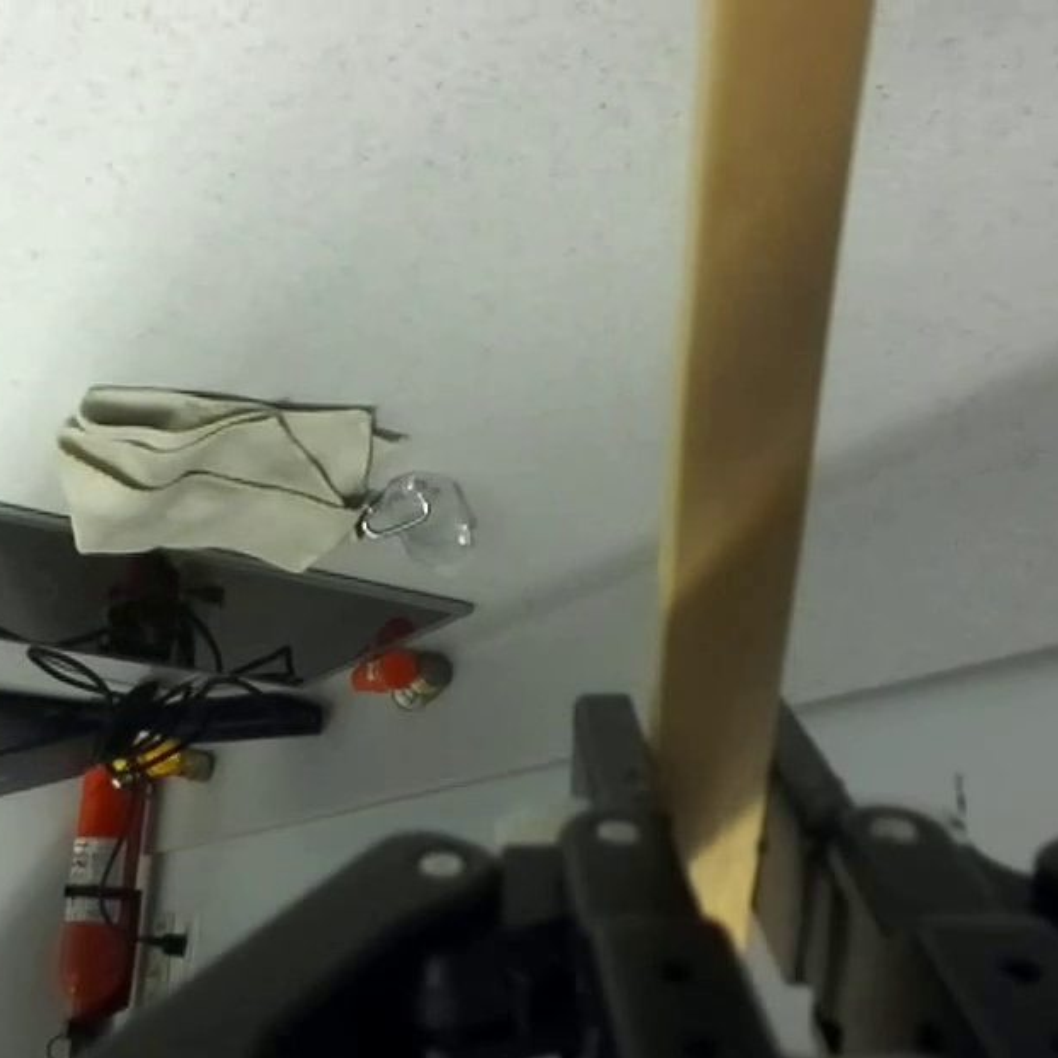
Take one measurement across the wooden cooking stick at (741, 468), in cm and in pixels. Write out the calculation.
Real size ≈ 1.4 cm
Endpoints: (670, 460), (809, 476)
Size in pixels = √((809 - 670)² + (476 - 460)²) = 140 px
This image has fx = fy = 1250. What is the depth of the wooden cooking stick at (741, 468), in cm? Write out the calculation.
Depth = focal length × real size / size in pixels = 1250 × 1.4 / 140 = 12.5 cm
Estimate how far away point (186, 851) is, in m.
1.526
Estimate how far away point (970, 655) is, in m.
0.546
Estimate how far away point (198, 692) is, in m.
1.151
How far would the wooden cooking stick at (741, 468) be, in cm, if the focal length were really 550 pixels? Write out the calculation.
Depth = focal length × real size / size in pixels = 550 × 1.4 / 140 = 5.5 cm
